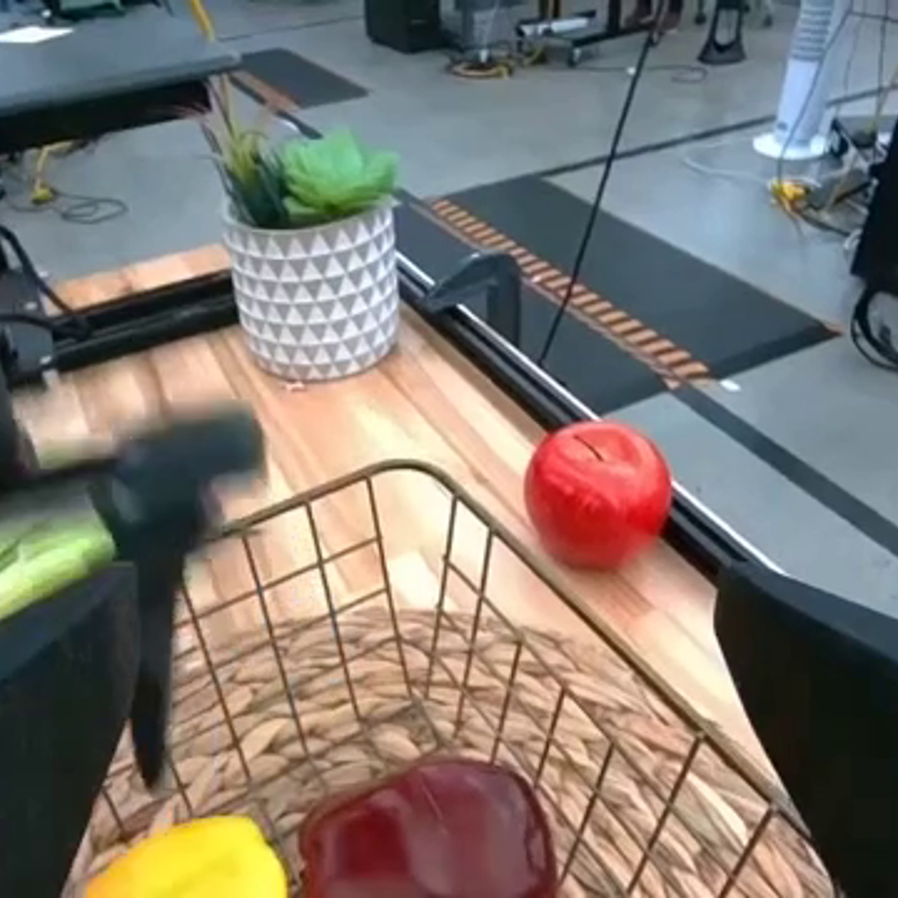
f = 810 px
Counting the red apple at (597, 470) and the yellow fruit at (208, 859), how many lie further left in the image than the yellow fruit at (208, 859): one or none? none
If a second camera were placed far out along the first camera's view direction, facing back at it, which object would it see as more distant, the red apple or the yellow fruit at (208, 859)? the yellow fruit
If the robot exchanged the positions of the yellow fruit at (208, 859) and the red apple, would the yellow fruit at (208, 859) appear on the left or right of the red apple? right
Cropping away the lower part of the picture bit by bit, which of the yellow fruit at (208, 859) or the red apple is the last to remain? the red apple
